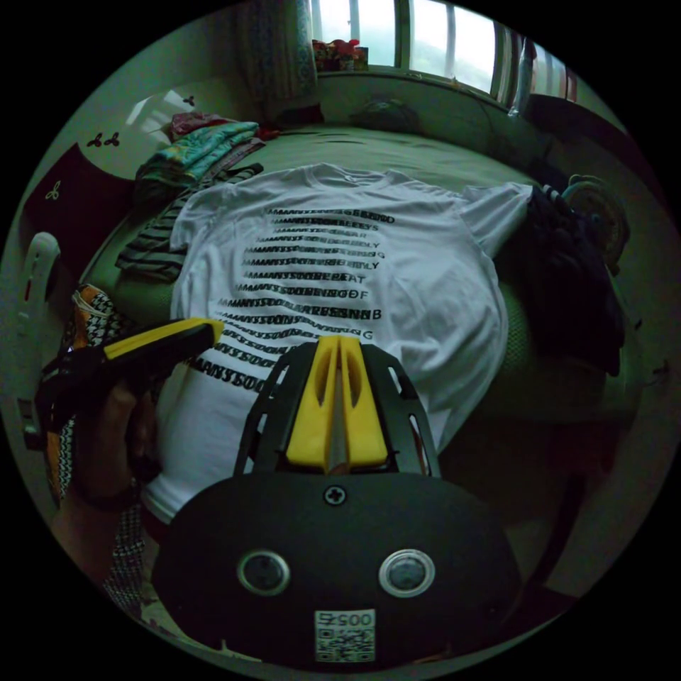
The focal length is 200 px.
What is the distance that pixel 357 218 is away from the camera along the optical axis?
0.286 metres

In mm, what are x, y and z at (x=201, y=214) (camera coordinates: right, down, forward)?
(-293, -273, 299)

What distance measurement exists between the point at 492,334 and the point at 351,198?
330mm

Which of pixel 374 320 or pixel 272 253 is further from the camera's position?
pixel 272 253

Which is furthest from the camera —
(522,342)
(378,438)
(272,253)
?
(272,253)

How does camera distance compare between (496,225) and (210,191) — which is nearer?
(496,225)

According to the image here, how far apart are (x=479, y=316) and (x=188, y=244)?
0.499 meters

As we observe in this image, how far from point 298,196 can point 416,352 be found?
0.360 meters

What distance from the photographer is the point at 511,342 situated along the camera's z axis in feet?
0.657

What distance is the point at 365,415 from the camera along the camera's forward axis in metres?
0.072

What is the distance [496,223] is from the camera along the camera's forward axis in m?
0.226

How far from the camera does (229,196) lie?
30.5cm

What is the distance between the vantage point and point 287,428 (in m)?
0.067

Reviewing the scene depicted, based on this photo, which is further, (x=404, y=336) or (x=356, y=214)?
(x=356, y=214)

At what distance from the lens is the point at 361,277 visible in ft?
0.777

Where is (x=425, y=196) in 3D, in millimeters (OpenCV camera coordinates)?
(171, -311, 325)

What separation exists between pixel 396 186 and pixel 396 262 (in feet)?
0.844

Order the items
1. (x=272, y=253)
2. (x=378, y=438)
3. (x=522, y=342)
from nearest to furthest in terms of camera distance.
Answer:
(x=378, y=438)
(x=522, y=342)
(x=272, y=253)

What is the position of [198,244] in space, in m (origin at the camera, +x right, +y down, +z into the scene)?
(-0.272, -0.191, 0.288)

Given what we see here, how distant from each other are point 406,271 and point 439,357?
0.381 feet

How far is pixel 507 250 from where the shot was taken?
0.240 m

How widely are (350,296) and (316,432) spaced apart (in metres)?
0.186

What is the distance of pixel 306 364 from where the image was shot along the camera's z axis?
9.4 cm
